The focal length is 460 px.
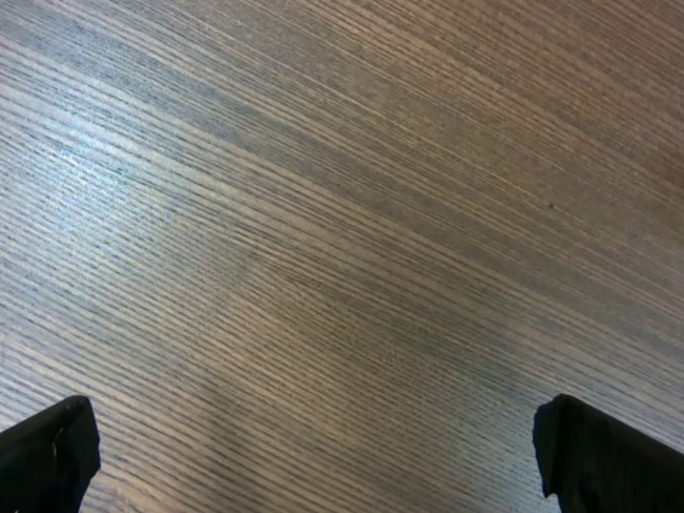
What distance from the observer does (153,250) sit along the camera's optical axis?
161mm

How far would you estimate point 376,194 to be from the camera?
0.579 ft

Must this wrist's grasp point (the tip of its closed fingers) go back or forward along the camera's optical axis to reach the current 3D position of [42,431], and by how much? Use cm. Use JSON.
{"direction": "back", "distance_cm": 1.9}

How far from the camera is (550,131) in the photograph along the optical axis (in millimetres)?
191

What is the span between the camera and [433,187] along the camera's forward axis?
18.1 cm

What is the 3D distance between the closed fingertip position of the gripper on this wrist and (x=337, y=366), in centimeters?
7.6

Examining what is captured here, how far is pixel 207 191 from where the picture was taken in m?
0.165

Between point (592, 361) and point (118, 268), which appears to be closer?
point (118, 268)

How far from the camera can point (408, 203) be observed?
0.178 metres

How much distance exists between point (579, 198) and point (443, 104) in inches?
2.68

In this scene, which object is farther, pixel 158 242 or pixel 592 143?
pixel 592 143

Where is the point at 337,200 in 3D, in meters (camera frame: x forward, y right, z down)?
(0.174, -0.002, -0.021)

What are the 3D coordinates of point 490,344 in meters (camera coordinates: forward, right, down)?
(0.182, 0.058, 0.034)

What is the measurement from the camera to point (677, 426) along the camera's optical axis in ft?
0.641

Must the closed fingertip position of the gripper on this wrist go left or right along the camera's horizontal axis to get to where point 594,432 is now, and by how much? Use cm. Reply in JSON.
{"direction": "right", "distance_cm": 4.8}

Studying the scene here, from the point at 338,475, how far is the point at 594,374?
0.111 m

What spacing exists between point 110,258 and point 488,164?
0.479 feet

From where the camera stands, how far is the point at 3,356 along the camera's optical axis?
150 millimetres

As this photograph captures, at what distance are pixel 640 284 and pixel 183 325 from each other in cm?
18.4

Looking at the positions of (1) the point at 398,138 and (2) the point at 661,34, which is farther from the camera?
(2) the point at 661,34

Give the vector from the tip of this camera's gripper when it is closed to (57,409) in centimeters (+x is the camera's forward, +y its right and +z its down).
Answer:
(-1.2, -4.8, -0.6)

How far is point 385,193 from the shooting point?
0.581 ft

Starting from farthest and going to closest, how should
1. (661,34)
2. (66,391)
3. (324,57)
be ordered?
1. (661,34)
2. (324,57)
3. (66,391)

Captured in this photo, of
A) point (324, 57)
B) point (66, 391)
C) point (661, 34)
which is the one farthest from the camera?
point (661, 34)

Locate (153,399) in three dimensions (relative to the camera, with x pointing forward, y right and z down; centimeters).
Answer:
(15.8, -6.6, 5.0)

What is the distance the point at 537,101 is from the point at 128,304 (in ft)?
0.579
